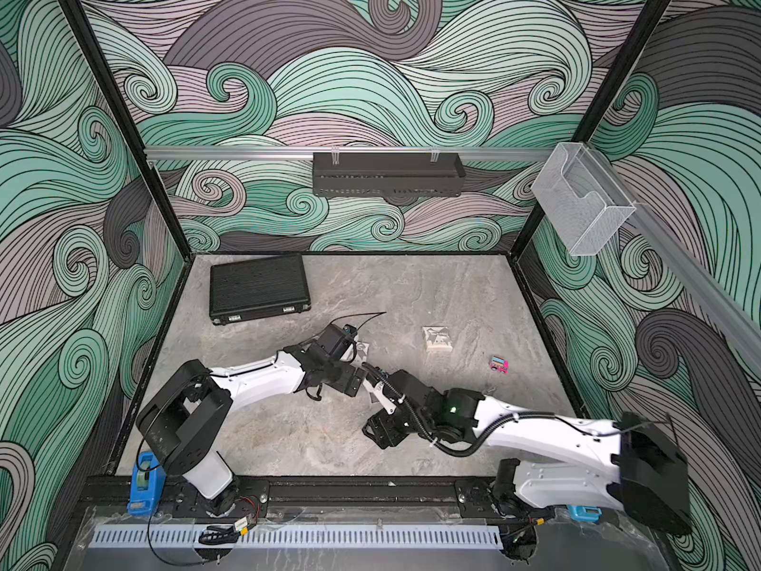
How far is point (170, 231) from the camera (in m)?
1.17
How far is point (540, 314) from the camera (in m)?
1.13
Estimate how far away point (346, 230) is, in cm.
120.9
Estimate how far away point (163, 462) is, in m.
0.44
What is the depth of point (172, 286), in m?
1.19
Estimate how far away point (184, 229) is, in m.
1.20
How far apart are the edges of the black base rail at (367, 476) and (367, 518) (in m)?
0.08
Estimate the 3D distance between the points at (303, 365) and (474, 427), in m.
0.30
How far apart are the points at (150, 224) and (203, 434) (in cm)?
80.5
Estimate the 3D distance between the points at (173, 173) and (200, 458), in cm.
85.3
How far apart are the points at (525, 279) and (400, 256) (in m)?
0.45
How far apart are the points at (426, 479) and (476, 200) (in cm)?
82.6
